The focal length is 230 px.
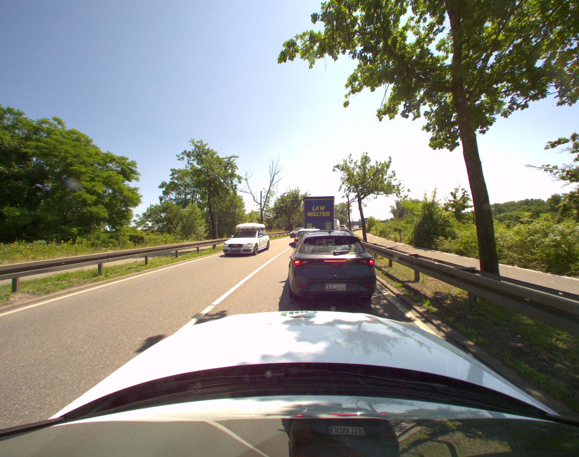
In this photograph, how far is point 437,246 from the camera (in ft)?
36.9

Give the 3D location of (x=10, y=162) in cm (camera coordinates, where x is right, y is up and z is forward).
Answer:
(-2067, 483, 1738)

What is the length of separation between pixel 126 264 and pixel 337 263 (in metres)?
9.31

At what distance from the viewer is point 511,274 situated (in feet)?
19.0

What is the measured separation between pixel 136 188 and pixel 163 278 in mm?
20910

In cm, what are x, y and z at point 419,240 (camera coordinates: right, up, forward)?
(769, -70, 1317)

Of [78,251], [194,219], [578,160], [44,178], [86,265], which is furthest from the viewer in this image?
[194,219]

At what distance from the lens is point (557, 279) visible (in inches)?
197

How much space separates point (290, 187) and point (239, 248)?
94.8 feet

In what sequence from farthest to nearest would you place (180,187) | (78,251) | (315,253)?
(180,187)
(78,251)
(315,253)

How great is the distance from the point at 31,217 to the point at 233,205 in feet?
58.6

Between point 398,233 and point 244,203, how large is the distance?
2214 centimetres

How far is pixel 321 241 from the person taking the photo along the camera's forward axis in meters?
4.44

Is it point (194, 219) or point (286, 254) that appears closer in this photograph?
point (286, 254)

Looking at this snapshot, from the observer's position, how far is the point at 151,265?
8.75 meters

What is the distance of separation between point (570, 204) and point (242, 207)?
28510 mm

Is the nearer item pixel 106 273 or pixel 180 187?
pixel 106 273

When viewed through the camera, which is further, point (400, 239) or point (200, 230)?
point (200, 230)

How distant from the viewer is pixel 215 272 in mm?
7787

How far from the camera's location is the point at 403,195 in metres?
15.6

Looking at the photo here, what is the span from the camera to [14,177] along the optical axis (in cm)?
1716

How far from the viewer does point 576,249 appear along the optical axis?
20.3 feet

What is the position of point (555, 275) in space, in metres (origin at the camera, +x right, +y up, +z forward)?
(6.62, -1.14, 5.45)
